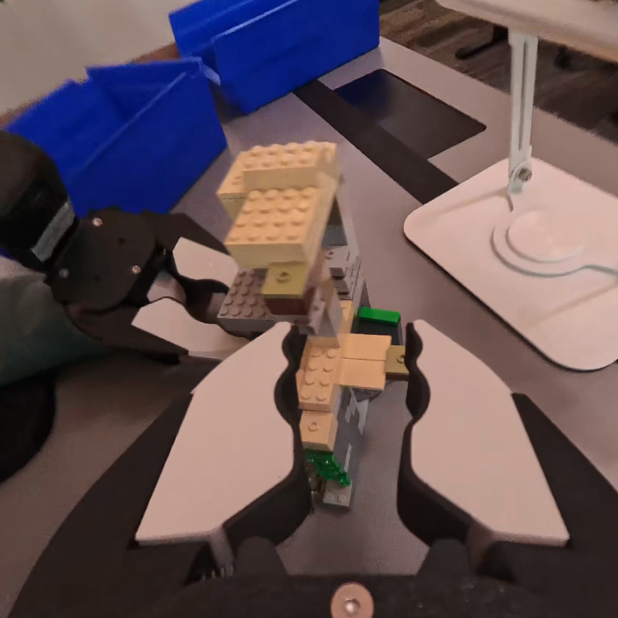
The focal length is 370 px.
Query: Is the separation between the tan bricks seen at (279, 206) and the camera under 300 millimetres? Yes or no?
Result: yes
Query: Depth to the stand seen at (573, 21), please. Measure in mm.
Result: 181
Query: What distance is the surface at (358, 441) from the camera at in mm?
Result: 237
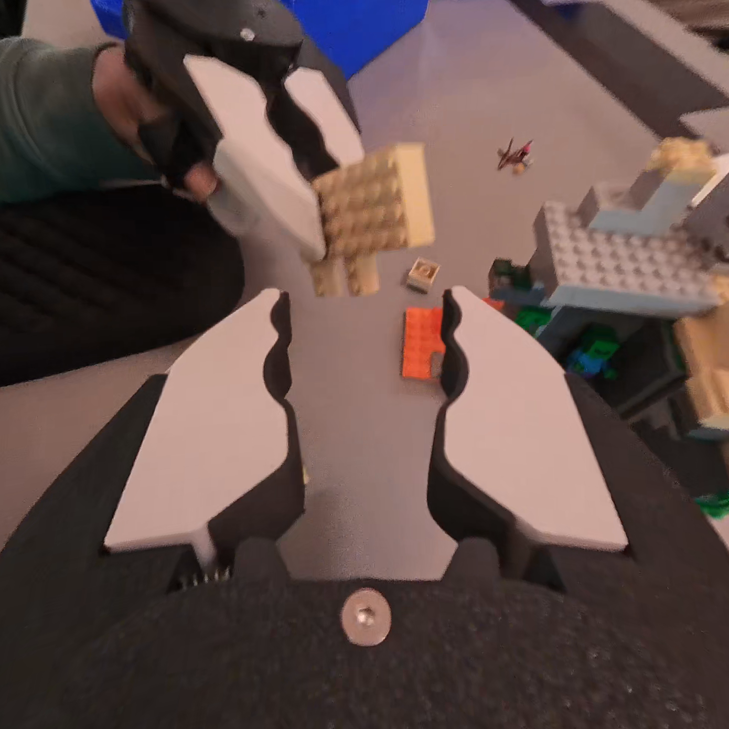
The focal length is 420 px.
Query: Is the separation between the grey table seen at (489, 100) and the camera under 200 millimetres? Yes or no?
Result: no
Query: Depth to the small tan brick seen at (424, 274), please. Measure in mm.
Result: 273
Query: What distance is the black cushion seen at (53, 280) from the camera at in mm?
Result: 240
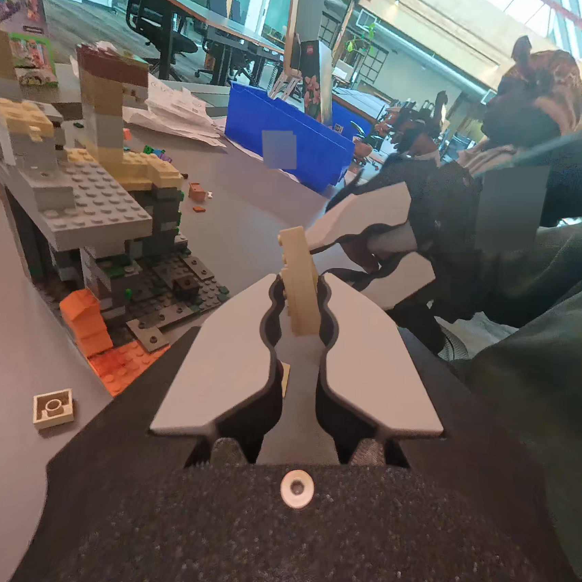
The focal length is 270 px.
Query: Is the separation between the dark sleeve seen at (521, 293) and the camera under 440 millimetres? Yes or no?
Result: yes
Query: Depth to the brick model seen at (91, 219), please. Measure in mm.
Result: 150
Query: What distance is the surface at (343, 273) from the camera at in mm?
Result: 375
